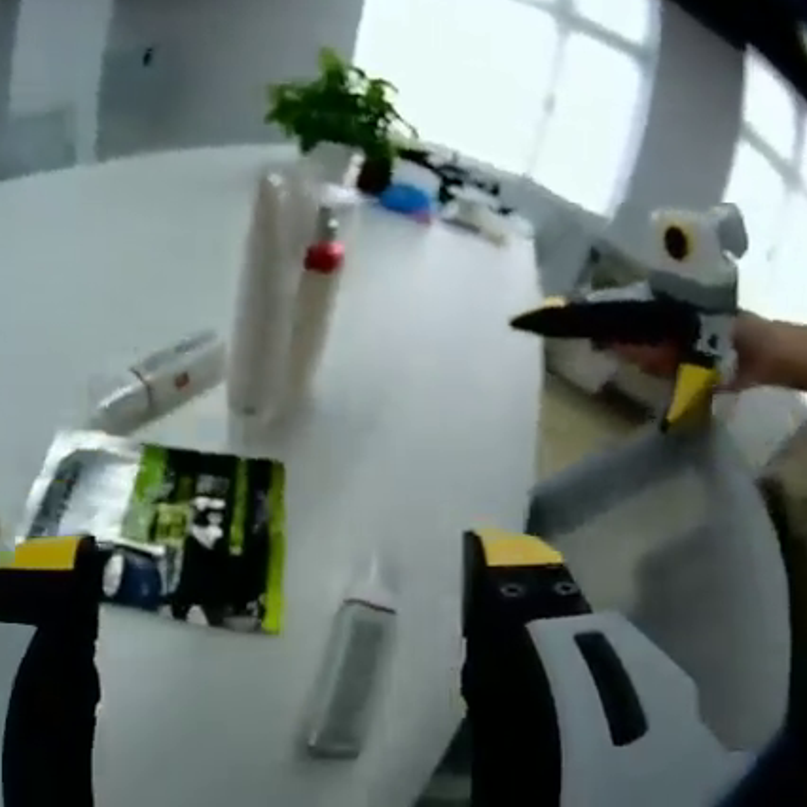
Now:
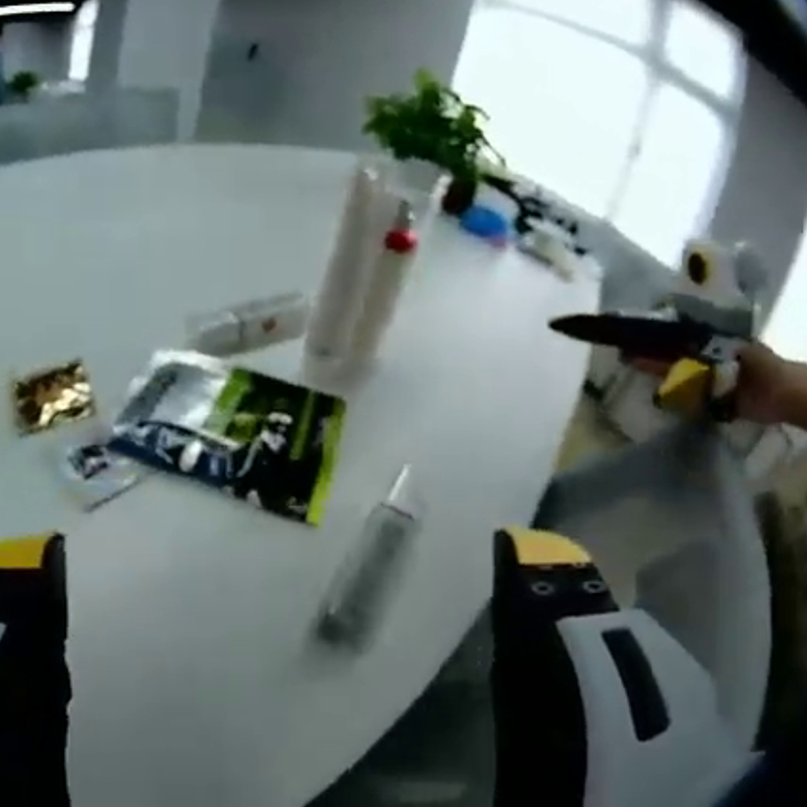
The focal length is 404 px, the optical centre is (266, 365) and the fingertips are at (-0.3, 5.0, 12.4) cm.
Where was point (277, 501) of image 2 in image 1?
[223, 614]
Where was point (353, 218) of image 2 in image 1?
[262, 238]
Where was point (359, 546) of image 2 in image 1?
[333, 656]
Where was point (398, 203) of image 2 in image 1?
[316, 211]
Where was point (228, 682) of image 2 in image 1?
out of view
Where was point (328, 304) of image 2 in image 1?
[247, 345]
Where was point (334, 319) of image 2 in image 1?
[256, 364]
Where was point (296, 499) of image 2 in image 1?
[239, 606]
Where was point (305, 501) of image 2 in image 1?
[257, 605]
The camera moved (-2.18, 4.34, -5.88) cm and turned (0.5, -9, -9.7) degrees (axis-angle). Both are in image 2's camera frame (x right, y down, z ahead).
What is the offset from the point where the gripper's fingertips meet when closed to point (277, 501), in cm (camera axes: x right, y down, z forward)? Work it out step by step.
In image 1: (223, 614)
Lens distortion: too large to triangulate
Depth by eye: about 24.3 cm
Right of the camera: about 0.7 cm
Down from the camera: about 8.5 cm
Offset = (right, down, depth) - fingertips = (0.7, 8.5, 24.3) - (-0.3, 5.0, 12.4) = (1.0, 3.5, 11.9) cm
Would closing now pinch that exact spot? no
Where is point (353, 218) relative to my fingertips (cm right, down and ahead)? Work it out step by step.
In image 1: (262, 238)
Lens distortion: too large to triangulate
Depth by eye: about 24.6 cm
Right of the camera: about 5.7 cm
Down from the camera: about -9.5 cm
Offset = (right, down, depth) - fingertips = (5.7, -9.5, 24.6) - (-0.3, 5.0, 12.4) = (6.0, -14.5, 12.2) cm
Would closing now pinch that exact spot? no
